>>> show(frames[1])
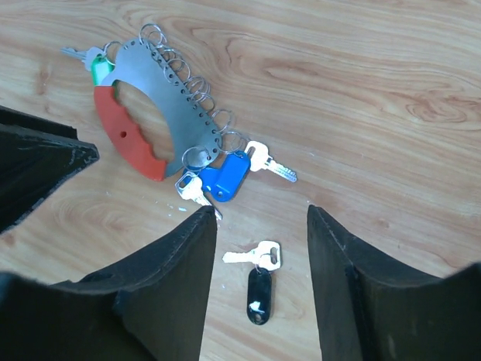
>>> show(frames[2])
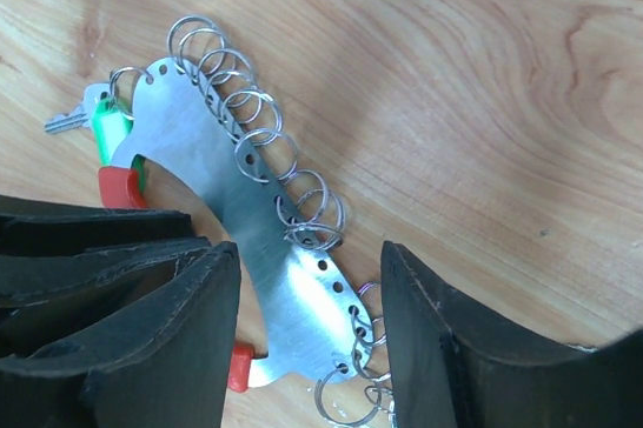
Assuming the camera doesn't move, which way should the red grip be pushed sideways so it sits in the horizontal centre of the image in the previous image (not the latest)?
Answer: right
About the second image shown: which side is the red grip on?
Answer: left
